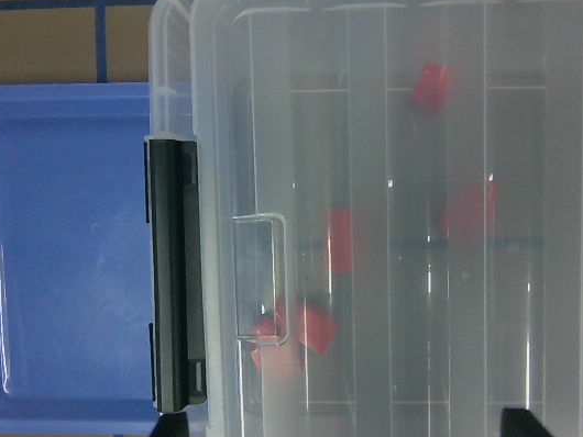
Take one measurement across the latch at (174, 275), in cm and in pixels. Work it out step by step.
Real size ≈ 3.0 cm
Endpoints: (153, 276), (201, 274)
Size in pixels = √((201 − 153)² + (276 − 274)²) = 48 px
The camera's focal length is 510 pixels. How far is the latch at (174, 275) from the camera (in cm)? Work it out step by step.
Depth = focal length × real size ÷ size in pixels = 510 × 3.0 ÷ 48 = 31.9 cm
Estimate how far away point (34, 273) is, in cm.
50.7
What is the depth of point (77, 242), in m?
0.503
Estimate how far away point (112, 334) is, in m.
0.509
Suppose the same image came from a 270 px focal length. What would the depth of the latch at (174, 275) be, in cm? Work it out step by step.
Depth = focal length × real size ÷ size in pixels = 270 × 3.0 ÷ 48 = 16.9 cm
